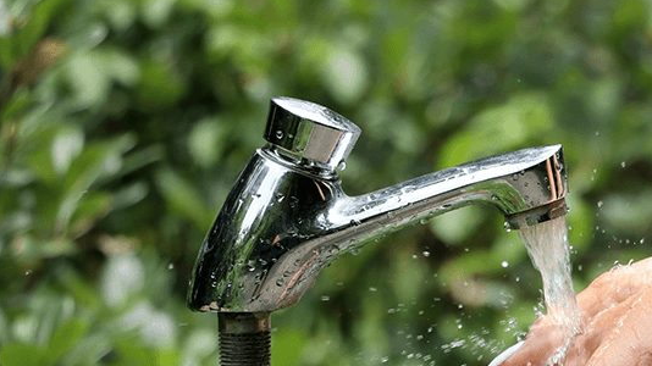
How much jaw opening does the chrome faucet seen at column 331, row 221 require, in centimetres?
around 6.0 centimetres
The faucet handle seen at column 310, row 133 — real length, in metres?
around 0.036 metres
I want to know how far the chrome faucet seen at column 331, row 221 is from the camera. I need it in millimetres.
around 712 millimetres
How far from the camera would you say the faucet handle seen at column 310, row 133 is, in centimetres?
around 69.4 centimetres
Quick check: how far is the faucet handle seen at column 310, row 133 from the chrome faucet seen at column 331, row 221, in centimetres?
around 3.8 centimetres
